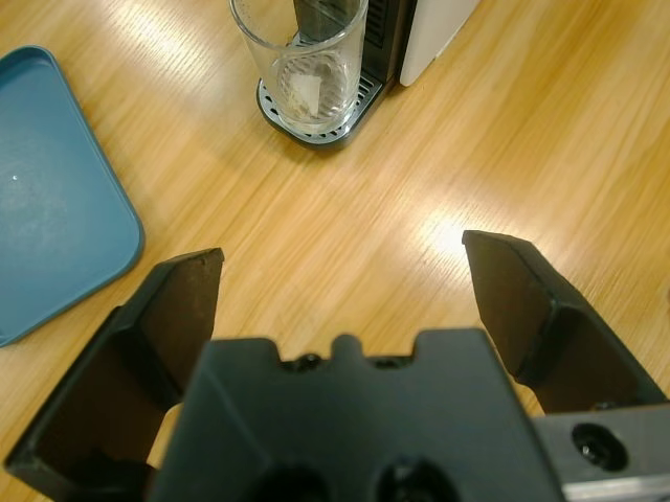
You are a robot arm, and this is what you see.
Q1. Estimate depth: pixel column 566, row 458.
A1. 0.045 meters

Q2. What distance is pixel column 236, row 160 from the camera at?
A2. 0.263 meters

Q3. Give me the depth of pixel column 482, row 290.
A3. 0.108 meters

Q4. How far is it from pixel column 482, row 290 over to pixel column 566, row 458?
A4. 0.069 meters

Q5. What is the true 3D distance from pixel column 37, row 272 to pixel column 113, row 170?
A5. 0.105 meters

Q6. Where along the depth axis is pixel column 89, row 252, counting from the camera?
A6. 0.252 meters

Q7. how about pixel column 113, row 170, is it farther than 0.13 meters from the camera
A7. yes

